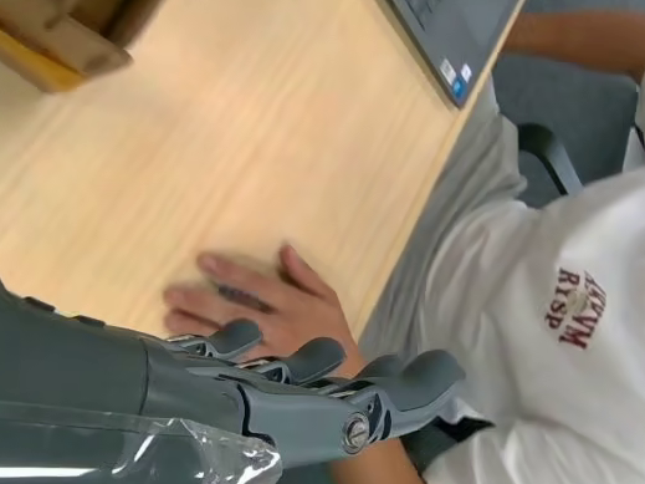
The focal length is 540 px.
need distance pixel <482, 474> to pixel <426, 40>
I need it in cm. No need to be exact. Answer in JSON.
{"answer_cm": 43}
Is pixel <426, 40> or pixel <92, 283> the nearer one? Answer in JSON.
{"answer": "pixel <92, 283>"}
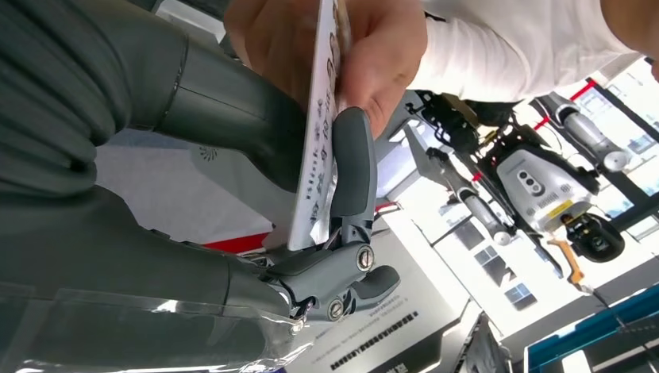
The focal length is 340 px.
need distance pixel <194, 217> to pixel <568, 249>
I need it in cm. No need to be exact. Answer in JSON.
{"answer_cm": 223}
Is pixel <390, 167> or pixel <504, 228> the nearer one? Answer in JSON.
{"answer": "pixel <504, 228>"}
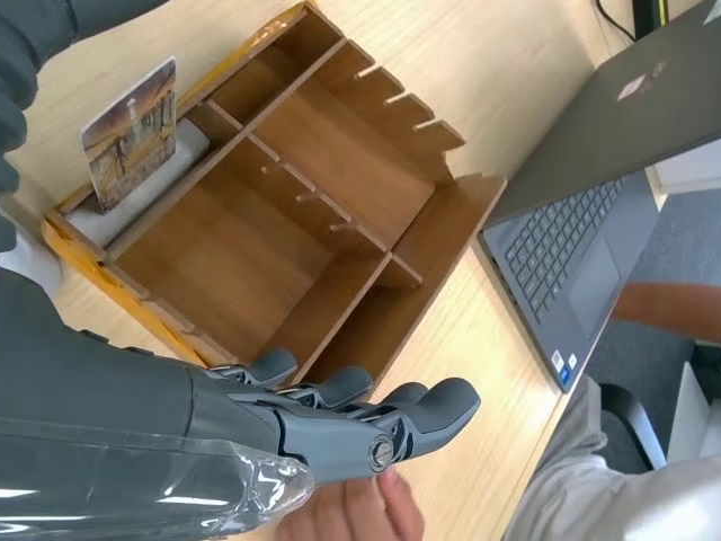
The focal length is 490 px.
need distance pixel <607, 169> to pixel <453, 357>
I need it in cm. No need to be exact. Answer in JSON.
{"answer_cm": 21}
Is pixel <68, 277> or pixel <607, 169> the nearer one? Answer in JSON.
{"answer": "pixel <68, 277>"}
